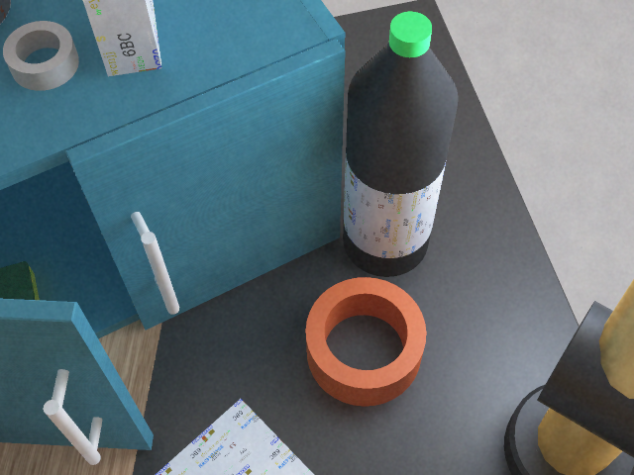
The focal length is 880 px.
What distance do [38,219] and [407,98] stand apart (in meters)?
0.436

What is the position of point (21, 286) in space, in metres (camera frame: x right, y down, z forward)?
(-0.280, 0.046, 0.834)

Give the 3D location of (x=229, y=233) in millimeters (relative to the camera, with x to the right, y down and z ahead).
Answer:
(-78, -4, 783)

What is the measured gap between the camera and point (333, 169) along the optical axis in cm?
78.5

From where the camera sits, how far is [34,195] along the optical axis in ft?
3.003

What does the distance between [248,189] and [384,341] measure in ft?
0.708

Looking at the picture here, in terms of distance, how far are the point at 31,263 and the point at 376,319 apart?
34.8cm

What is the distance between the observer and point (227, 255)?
0.814 metres

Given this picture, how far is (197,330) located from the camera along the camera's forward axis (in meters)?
0.855

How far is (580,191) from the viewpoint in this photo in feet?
5.722

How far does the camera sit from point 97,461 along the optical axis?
0.708 m

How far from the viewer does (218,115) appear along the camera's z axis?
641 mm

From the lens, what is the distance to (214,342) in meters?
0.849

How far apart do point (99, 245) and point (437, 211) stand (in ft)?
1.143
